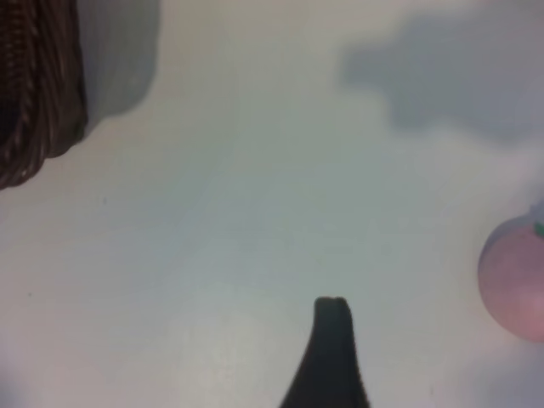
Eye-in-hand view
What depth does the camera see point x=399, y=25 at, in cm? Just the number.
23.4

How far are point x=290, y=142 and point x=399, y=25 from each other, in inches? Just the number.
3.4

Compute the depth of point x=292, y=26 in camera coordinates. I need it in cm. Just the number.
23.8

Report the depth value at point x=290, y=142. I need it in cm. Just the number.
23.4

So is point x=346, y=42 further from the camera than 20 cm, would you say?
yep

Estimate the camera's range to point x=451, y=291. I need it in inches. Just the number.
8.8

